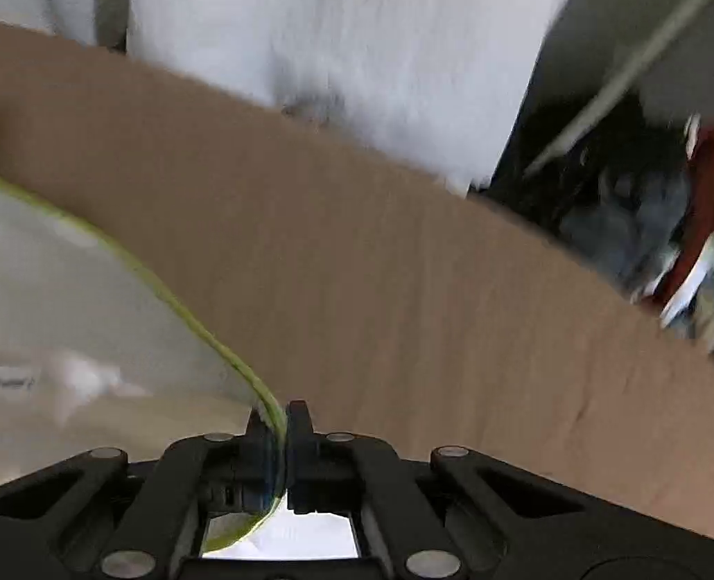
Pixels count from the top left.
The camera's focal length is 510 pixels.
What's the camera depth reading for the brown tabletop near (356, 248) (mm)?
370 mm
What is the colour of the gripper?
The gripper is black.
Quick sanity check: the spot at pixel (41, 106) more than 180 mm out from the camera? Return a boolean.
true
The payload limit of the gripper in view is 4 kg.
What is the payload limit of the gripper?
4 kg
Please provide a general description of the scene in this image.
A black two-fingered gripper at the bottom of the view holds the edge of a pale, translucent item with a yellow-green rim. Behind it is a broad brown surface, with white material beyond its far edge and a cluttered dark area at the upper right. The image is somewhat blurred.
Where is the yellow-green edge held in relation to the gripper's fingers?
Between the two fingers
